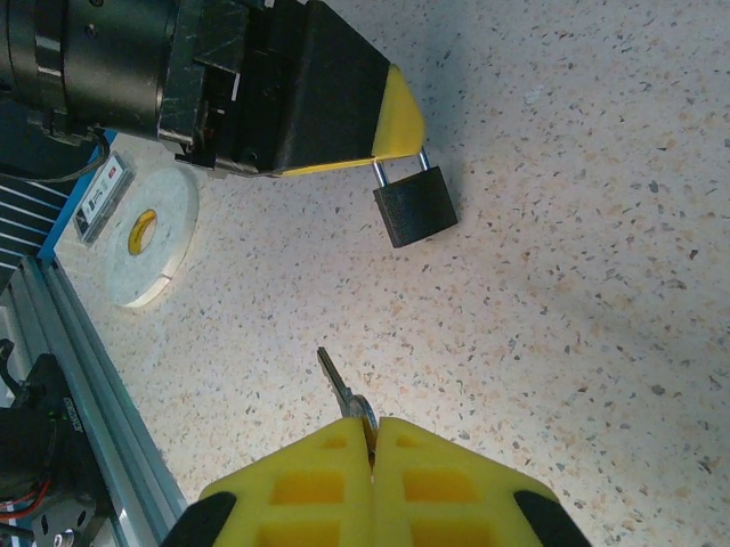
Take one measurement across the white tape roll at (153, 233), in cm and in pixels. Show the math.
Physical size: about 11.9 cm
Opposite edges: (120, 304), (182, 170)
Size in pixels = sqrt((182 - 120)^2 + (304 - 170)^2) = 148 px
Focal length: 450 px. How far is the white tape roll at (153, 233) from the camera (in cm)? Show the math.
Depth = focal length * physical size / size in pixels = 450 * 11.9 / 148 = 36.2 cm
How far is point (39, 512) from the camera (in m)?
0.326
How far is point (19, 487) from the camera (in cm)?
30.9
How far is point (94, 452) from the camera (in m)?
0.330
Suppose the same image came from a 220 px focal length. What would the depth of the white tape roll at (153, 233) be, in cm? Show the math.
Depth = focal length * physical size / size in pixels = 220 * 11.9 / 148 = 17.7 cm
